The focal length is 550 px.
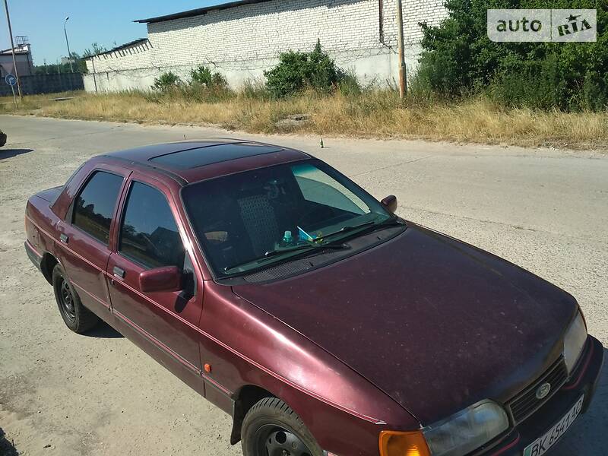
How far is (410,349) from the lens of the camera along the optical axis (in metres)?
2.34

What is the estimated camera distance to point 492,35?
14.2m

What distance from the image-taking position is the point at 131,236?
3.58 m

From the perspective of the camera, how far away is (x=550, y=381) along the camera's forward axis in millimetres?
2457

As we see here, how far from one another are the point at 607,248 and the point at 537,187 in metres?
2.65

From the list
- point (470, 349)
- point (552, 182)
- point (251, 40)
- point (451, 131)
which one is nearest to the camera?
point (470, 349)

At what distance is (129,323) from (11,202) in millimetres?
7399

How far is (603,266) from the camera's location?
5.00 m

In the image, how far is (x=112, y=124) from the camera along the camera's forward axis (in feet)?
75.6

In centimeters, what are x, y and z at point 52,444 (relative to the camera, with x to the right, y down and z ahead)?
(-151, 130, 329)

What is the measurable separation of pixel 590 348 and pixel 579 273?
2.25 meters

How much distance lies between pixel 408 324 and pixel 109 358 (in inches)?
106

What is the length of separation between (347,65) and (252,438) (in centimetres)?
1960

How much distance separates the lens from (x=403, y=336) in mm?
2418

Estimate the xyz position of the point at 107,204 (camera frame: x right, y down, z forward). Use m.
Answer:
(-1.40, -0.17, 3.90)

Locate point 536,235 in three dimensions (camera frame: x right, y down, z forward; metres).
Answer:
(2.52, 0.09, 5.96)

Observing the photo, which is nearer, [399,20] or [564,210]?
[564,210]

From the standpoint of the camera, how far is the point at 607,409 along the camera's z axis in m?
3.08

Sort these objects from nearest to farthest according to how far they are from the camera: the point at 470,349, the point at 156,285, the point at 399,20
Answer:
the point at 470,349
the point at 156,285
the point at 399,20

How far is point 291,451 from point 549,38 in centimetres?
1318

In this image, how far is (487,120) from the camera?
12.0 metres

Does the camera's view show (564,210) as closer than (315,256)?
No

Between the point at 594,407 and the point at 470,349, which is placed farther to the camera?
the point at 594,407
